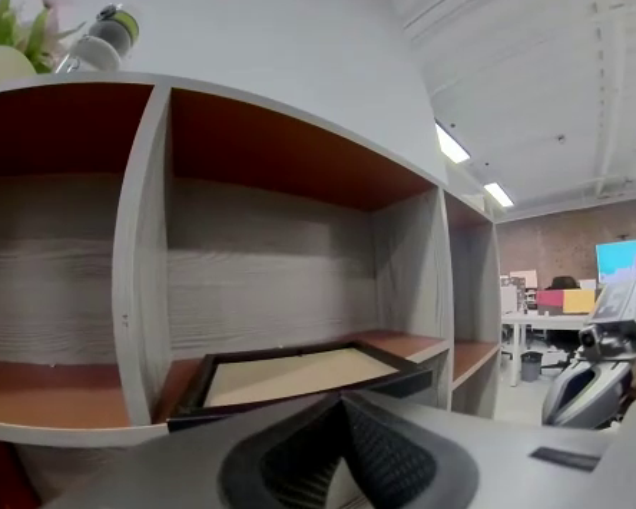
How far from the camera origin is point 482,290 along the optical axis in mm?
402

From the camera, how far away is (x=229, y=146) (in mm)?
180

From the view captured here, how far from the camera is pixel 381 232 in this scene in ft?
1.13

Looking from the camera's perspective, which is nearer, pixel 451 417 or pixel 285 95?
pixel 451 417

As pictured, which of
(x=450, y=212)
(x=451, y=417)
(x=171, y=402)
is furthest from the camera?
(x=450, y=212)

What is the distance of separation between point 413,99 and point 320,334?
2.528 feet

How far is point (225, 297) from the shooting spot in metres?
0.22

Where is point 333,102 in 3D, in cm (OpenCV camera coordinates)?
(2.6, -29.4, 38.2)

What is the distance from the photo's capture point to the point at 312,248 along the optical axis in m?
0.30

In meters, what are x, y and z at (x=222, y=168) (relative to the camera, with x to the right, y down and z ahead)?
(-0.097, -0.090, 0.210)

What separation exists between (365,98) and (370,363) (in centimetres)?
54.3

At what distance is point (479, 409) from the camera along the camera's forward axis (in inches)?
13.64

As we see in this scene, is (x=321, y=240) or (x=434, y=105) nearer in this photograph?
(x=321, y=240)

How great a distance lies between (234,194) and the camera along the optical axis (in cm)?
24.9

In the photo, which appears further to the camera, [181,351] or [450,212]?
[450,212]

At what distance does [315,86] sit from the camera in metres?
0.36

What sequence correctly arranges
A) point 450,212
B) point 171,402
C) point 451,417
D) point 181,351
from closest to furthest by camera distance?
point 451,417
point 171,402
point 181,351
point 450,212

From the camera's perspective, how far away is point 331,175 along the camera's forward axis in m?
0.24

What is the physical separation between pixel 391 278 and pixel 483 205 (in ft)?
0.88

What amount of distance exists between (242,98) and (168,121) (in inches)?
2.14

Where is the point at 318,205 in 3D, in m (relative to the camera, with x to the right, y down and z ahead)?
(0.001, -0.071, 0.317)

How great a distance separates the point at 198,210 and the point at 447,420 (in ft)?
0.87

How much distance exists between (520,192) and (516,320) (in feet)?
10.97
